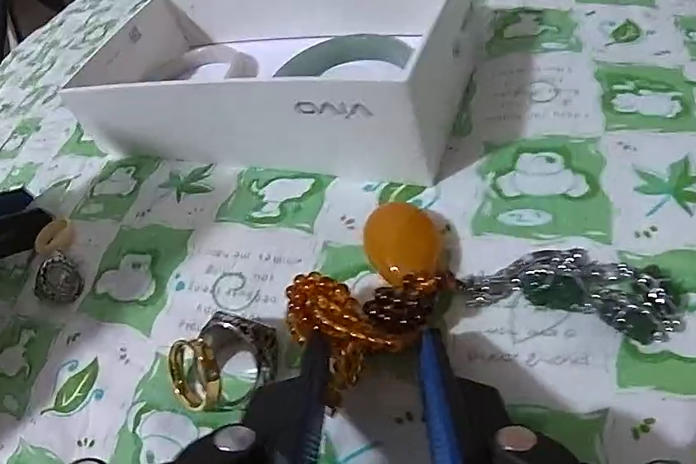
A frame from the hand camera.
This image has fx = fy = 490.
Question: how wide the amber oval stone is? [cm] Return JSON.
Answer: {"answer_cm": 2.2}

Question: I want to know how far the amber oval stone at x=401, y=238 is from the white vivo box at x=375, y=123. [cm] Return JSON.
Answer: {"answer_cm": 3.9}

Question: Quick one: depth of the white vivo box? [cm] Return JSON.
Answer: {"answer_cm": 15.0}

